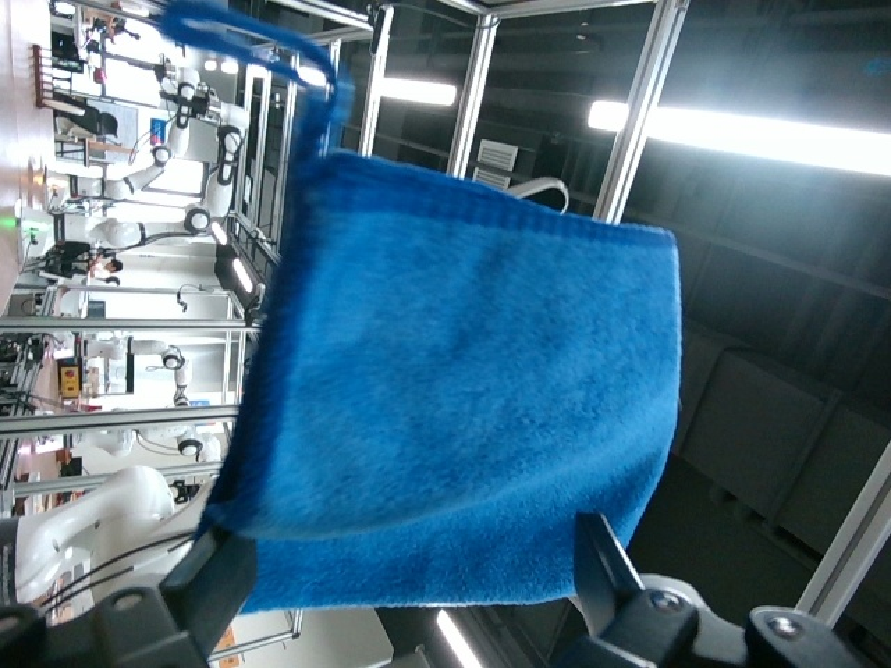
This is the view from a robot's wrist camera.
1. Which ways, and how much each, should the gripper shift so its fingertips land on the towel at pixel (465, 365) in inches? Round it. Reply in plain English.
About 1 inch to the right, 2 inches up and 1 inch back.
